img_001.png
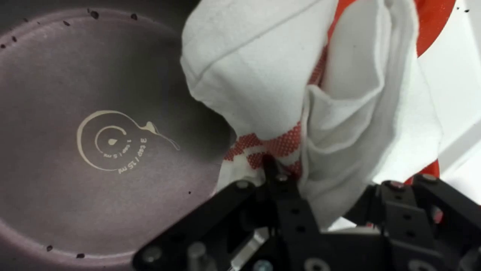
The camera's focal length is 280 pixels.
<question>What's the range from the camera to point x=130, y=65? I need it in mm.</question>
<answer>250mm.</answer>
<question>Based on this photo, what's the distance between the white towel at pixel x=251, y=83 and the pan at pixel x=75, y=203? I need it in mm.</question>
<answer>225mm.</answer>
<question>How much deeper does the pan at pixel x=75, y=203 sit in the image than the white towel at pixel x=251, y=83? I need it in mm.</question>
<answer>132mm.</answer>
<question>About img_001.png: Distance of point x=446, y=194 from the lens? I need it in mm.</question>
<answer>112mm.</answer>
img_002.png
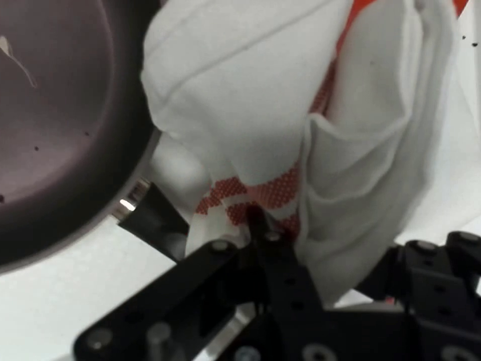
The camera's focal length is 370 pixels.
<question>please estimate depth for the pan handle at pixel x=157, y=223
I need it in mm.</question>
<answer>282mm.</answer>
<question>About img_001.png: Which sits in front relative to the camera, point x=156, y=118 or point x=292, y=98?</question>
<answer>Point x=292, y=98.</answer>
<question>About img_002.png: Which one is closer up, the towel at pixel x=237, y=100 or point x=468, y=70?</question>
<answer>The towel at pixel x=237, y=100.</answer>
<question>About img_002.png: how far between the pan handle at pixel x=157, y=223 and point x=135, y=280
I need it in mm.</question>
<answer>97mm.</answer>
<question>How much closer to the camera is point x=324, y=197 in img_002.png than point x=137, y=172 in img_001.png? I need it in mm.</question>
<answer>135mm.</answer>
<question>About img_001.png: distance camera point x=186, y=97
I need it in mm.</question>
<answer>272mm.</answer>
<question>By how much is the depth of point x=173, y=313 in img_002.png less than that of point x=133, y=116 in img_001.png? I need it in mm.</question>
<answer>165mm.</answer>
